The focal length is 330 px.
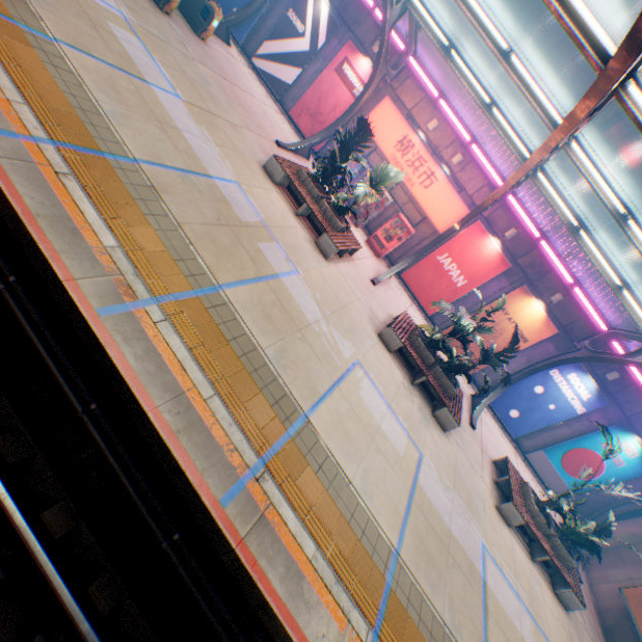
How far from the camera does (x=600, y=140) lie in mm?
28446

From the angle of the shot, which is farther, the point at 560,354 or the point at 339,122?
the point at 339,122

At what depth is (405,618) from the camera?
215 inches

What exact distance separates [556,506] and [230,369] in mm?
12014

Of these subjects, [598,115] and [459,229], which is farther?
[598,115]

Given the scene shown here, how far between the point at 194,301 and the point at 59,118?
12.6 feet

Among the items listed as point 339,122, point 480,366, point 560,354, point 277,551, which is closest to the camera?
point 277,551

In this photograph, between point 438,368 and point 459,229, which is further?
point 459,229

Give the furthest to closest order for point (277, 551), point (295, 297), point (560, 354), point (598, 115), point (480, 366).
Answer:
point (598, 115) → point (480, 366) → point (560, 354) → point (295, 297) → point (277, 551)

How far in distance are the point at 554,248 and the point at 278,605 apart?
16285 millimetres

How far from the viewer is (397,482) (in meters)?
7.38

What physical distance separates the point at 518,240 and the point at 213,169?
1315 cm

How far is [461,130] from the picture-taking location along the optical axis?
1396 cm

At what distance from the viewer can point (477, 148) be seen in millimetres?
13967

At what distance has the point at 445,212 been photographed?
15.6 m

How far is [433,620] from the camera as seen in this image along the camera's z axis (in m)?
5.93

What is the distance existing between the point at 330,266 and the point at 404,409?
5.22 metres

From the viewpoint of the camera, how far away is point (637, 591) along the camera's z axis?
12066 millimetres

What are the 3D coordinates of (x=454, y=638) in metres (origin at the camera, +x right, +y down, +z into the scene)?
(2.47, 5.89, 6.09)

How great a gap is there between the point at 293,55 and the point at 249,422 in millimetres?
19093

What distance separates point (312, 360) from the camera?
7450mm

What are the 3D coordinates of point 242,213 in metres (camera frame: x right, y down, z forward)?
(-2.05, -2.80, 8.71)

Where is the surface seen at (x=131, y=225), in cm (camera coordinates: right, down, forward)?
(-319, -160, 562)
